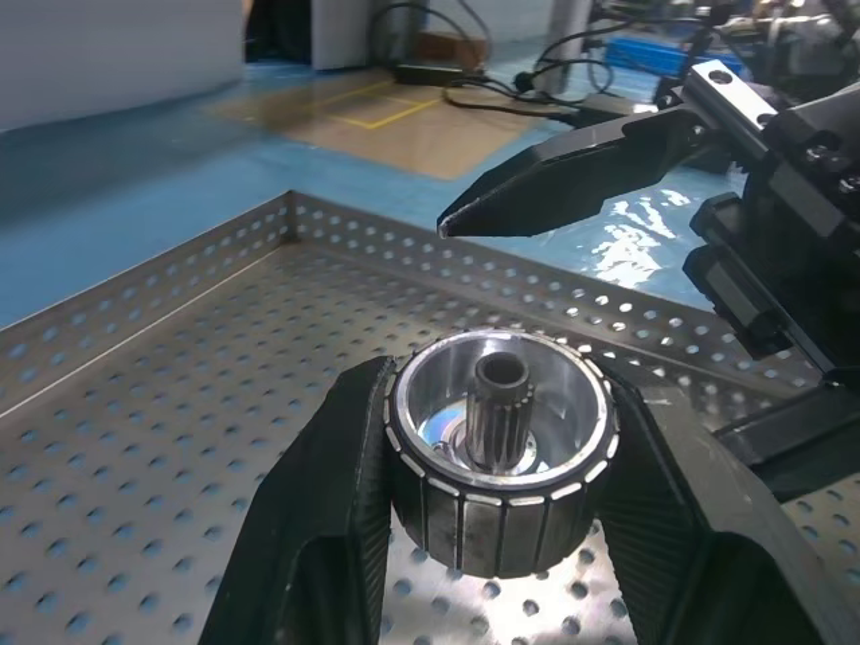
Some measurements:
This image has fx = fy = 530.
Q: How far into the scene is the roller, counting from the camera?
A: 3.3 in
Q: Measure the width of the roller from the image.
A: 1.3 in
